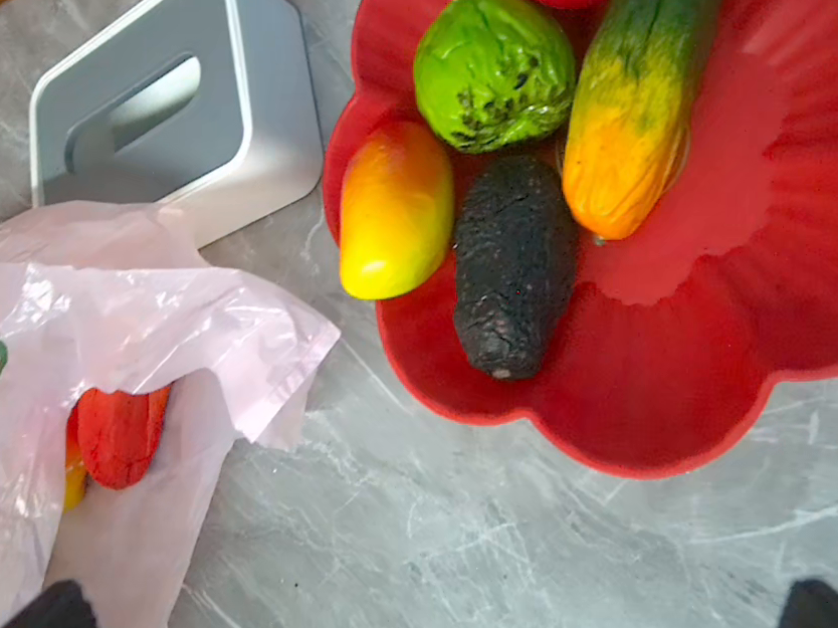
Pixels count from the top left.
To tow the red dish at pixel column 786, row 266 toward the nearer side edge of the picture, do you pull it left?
No

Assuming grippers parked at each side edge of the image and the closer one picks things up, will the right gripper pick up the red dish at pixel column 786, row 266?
Yes

